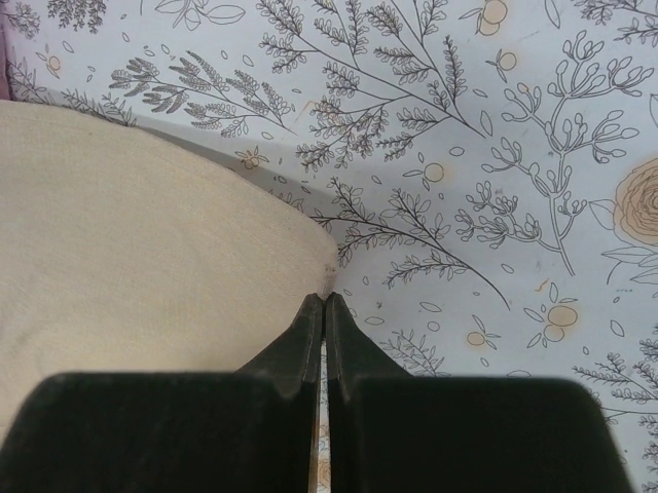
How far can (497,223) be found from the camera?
0.623 ft

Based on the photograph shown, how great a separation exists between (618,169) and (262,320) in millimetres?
191

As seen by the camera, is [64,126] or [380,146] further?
[64,126]

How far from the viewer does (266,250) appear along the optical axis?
0.717 feet

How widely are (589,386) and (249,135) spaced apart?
216 millimetres

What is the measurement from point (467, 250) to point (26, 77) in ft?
0.892

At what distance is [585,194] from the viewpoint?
0.176 metres

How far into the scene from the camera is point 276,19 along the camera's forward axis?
18.9 centimetres

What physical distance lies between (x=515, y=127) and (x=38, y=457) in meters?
0.191

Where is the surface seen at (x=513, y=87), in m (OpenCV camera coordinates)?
(0.079, -0.070, 0.171)

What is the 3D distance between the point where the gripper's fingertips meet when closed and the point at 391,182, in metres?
0.078

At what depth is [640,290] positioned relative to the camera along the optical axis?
18.1 centimetres

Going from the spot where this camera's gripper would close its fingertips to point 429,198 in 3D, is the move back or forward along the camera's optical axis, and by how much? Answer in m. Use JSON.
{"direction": "forward", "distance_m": 0.046}

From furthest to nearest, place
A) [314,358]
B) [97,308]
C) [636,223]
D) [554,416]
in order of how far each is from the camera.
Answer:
1. [97,308]
2. [636,223]
3. [314,358]
4. [554,416]

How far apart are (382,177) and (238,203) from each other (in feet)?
0.254

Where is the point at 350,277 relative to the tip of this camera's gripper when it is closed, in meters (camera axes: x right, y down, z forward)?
(0.013, -0.005, 0.071)

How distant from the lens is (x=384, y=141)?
193 mm

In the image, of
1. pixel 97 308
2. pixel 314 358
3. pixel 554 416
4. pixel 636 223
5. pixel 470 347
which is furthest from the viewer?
pixel 97 308

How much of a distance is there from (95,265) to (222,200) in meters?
0.111

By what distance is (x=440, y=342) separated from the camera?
8.54 inches

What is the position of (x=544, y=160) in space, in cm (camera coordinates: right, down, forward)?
(9.4, -4.0, 17.6)

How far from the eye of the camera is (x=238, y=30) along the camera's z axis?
0.641ft

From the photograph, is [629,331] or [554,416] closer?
[554,416]

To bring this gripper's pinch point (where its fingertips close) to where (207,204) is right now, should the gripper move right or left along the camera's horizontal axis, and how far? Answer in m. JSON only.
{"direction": "left", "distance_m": 0.066}

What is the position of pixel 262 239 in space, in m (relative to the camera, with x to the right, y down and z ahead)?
(-0.036, -0.006, 0.217)

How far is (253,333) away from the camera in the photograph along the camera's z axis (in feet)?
0.795

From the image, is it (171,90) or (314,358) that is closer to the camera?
(314,358)
